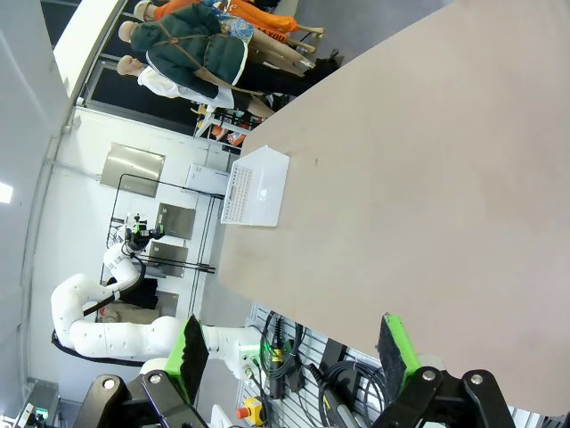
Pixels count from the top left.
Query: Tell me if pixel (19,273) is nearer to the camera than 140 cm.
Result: no
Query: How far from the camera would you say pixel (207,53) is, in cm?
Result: 184.0 cm
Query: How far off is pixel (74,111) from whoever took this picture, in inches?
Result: 135.8 in
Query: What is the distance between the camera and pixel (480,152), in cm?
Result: 36.1 cm
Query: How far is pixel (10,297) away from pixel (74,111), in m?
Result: 2.483 m
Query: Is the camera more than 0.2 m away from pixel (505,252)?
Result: yes
